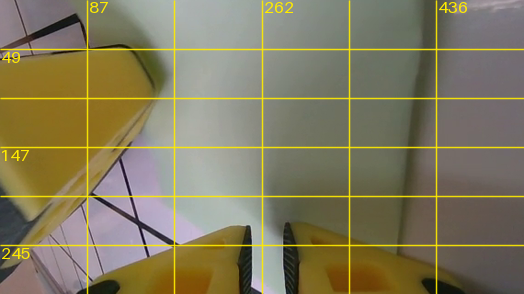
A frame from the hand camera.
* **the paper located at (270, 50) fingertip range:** 49 mm
